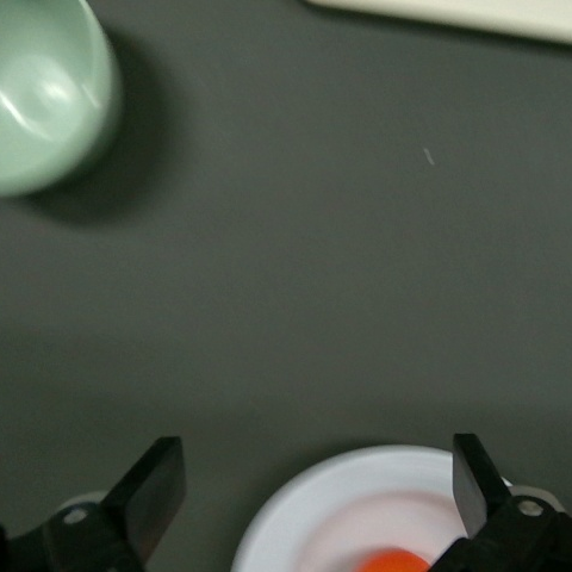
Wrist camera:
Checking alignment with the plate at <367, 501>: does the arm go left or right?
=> Right.
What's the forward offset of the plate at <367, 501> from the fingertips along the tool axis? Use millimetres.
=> 138mm.
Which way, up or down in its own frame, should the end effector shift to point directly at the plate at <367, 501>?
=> Down.
